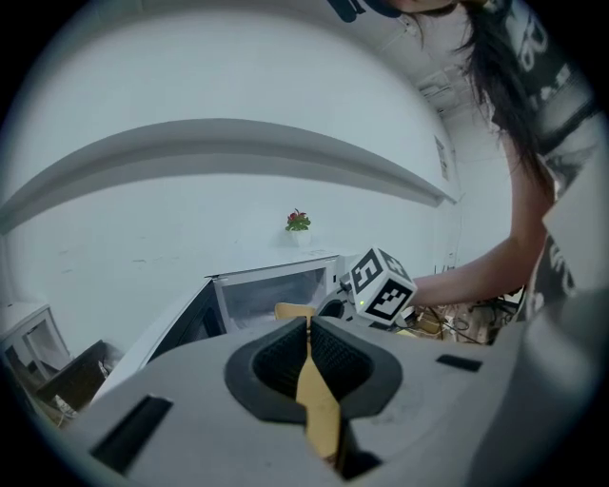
How far is the point at (x=338, y=359) from me, looking through this camera? Roughly is fine. Answer in a sentence.
In camera coordinates, the point at (x=338, y=359) has a depth of 68 mm.
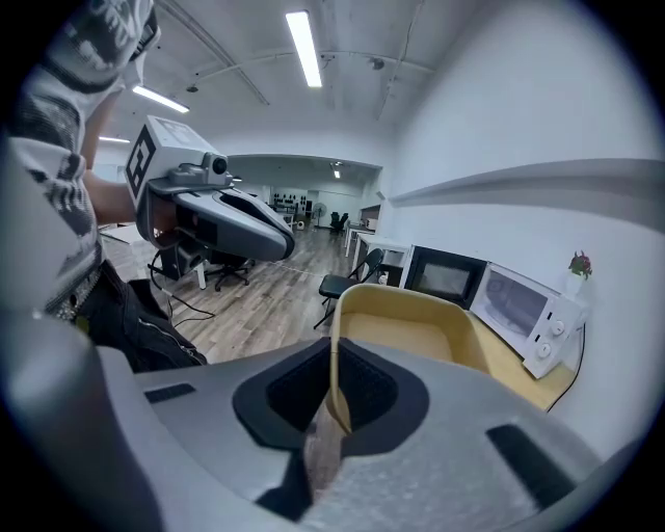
How far is the point at (x=352, y=258) from me, looking through this camera? Roughly is fine. Answer in a sentence.
In camera coordinates, the point at (x=352, y=258) has a depth of 3731 mm.
